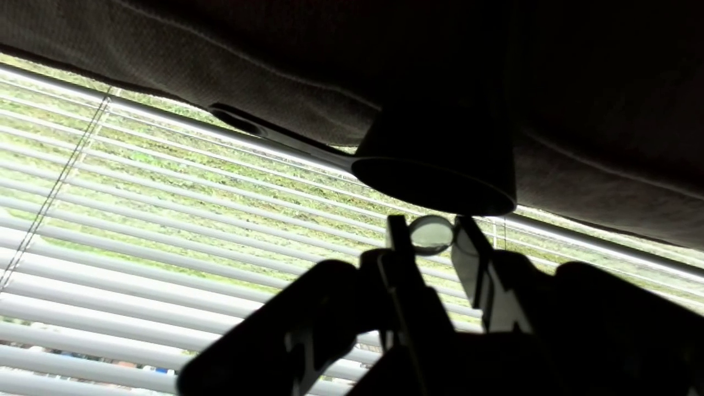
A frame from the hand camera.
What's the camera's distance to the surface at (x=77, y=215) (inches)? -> 16.7 in
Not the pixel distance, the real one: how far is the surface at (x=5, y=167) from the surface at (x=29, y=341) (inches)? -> 7.2 in
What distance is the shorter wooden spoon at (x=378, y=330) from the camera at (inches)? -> Can't see any shorter wooden spoon
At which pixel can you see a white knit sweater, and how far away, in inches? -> Not in view
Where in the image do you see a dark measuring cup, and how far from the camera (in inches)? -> (x=440, y=143), 7.6 in
